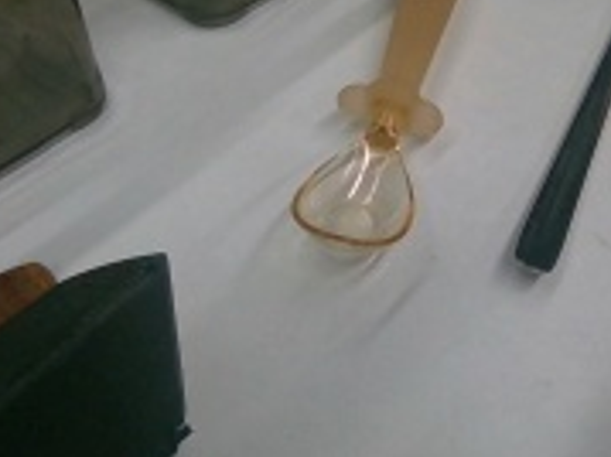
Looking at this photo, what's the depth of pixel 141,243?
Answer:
Its depth is about 0.180 m.
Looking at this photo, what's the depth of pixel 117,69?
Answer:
Its depth is about 0.220 m.
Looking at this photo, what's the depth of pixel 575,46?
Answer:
Its depth is about 0.222 m.
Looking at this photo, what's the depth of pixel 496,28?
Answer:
Its depth is about 0.228 m.
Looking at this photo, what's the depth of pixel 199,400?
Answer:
Its depth is about 0.153 m.
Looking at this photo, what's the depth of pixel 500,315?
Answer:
Its depth is about 0.161 m.
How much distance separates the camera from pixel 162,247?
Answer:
I'd estimate 0.179 m.
